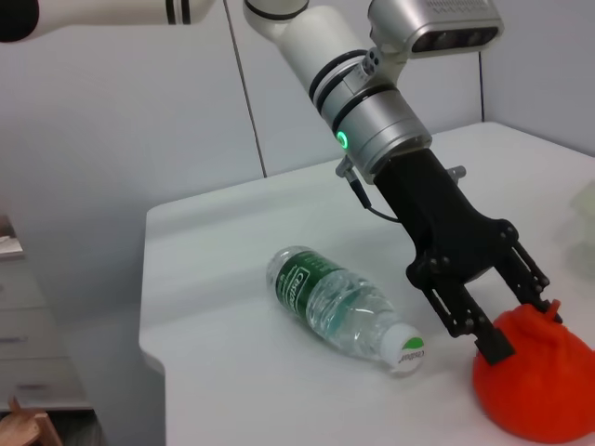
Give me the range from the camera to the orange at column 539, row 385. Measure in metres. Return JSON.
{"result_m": 0.347}
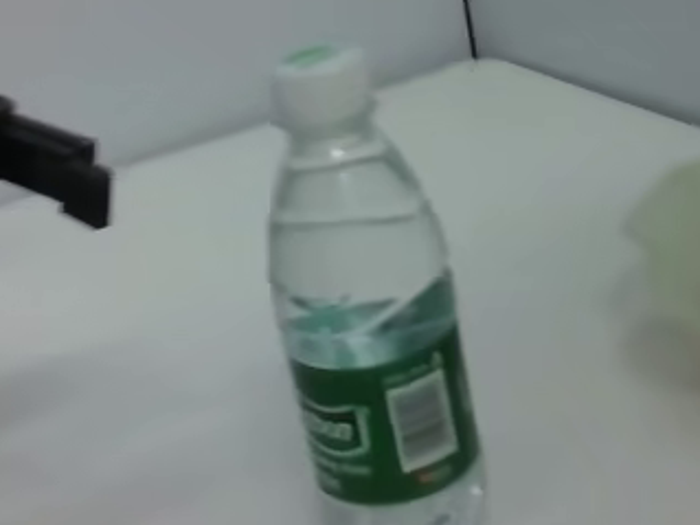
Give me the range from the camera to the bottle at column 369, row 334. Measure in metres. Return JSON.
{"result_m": 0.424}
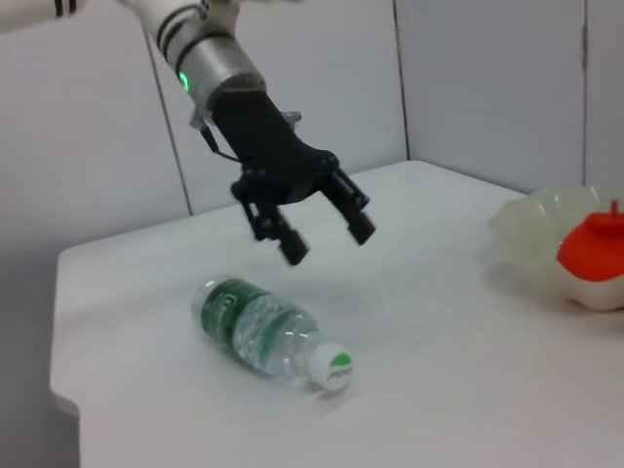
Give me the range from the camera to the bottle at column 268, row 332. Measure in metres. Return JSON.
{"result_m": 0.461}
